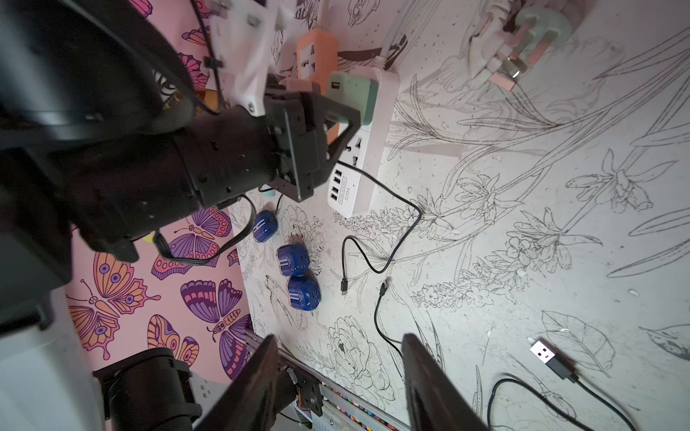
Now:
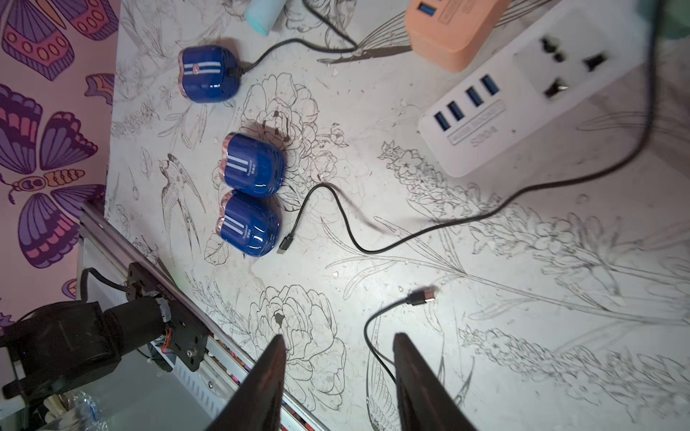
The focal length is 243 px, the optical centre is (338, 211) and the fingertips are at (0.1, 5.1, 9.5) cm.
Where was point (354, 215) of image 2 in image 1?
[340, 258]
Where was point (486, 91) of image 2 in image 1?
[338, 175]
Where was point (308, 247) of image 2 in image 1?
[333, 290]
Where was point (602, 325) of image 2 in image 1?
[460, 250]
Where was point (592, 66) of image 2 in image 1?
[359, 145]
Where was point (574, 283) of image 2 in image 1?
[434, 234]
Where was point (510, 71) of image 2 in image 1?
[340, 165]
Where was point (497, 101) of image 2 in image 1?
[343, 177]
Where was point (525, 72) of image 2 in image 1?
[344, 162]
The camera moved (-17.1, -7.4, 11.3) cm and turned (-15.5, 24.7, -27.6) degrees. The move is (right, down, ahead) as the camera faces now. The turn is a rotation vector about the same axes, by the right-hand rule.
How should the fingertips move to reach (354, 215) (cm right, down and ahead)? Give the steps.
Match in image 1: (340, 258)
Lens distortion: small
Without the rotation = (340, 258) rotated by (15.5, -24.7, 27.6) degrees = (225, 163)
Parallax in x = 225 − 354 = -129 px
Pixels from centre = 225 − 338 = -113 px
Depth = (focal length × move right − pixels from centre × move ahead) / parallax = (243 × (-17.1) − (-113) × 11.3) / (-129) = (-4155.3 − (-1276.9)) / (-129) = -2878.4 / (-129) = 22.3 cm
Right of the camera = (x − centre x) × depth / focal length = (354 − 338) × 22.3 / 243 = 1.5 cm
Down from the camera = (y − centre y) × depth / focal length = (215 − 211) × 22.3 / 243 = 0.4 cm
Offset = (right, down, depth) − fingertips = (1.5, 0.4, 22.3) − (0.1, 5.1, 9.5) = (1.4, -4.7, 12.8) cm
Between the fingers? no
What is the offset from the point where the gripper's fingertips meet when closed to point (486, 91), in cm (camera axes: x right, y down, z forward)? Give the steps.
Match in image 1: (338, 175)
Lens distortion: small
Without the rotation = (338, 175) rotated by (15.5, -24.7, 27.6) degrees = (264, 76)
Parallax in x = 264 − 486 = -222 px
Pixels from centre = 264 − 338 = -74 px
Depth = (focal length × move right − pixels from centre × move ahead) / parallax = (243 × (-17.1) − (-74) × 11.3) / (-222) = (-4155.3 − (-836.2)) / (-222) = -3319.1 / (-222) = 15.0 cm
Right of the camera ≈ 9.1 cm
Down from the camera ≈ -6.9 cm
Offset = (right, down, depth) − fingertips = (9.1, -6.9, 15.0) − (0.1, 5.1, 9.5) = (9.0, -12.0, 5.5) cm
Between the fingers? no
